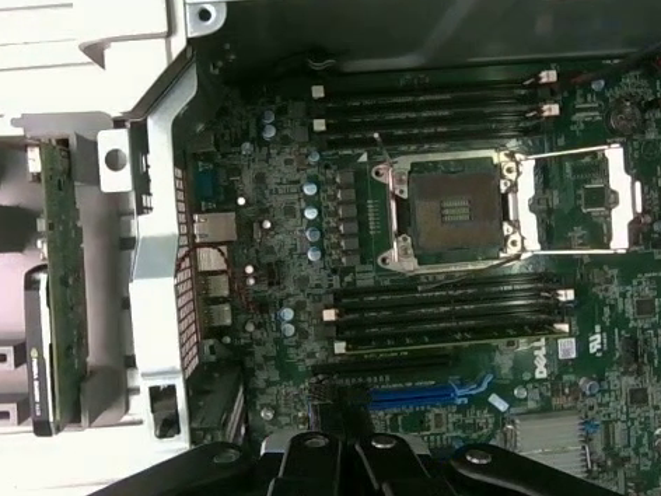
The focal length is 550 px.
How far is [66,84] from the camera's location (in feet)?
1.174

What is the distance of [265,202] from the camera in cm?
34.9

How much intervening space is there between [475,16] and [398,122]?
0.301 ft

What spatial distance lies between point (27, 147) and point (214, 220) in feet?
0.345

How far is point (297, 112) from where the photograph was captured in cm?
34.6

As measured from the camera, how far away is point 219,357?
13.54 inches

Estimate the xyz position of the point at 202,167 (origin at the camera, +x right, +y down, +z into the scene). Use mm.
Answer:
(-79, -50, 338)

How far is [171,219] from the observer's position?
213 millimetres

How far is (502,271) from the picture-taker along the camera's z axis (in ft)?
1.180

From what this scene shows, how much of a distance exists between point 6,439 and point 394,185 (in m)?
0.311

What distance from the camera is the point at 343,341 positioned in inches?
13.56

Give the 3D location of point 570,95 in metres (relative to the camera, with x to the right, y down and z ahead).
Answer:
(0.155, -0.098, 0.358)

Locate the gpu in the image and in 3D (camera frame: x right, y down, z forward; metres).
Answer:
(63,275), at (-0.148, 0.015, 0.299)

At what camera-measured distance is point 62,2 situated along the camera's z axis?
355mm

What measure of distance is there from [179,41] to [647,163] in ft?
1.015

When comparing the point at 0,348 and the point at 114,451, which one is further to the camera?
the point at 114,451

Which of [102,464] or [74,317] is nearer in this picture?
[74,317]

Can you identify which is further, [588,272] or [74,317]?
[588,272]

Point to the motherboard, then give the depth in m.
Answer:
[448,247], 0.355 m
